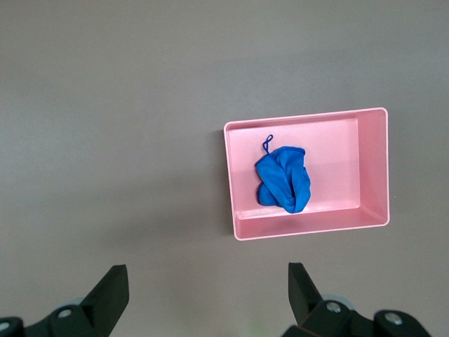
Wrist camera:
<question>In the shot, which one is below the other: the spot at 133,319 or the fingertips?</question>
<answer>The spot at 133,319</answer>
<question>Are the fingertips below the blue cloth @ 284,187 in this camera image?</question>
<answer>Yes</answer>
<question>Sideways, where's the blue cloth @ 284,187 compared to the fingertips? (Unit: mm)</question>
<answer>Right: 141 mm</answer>
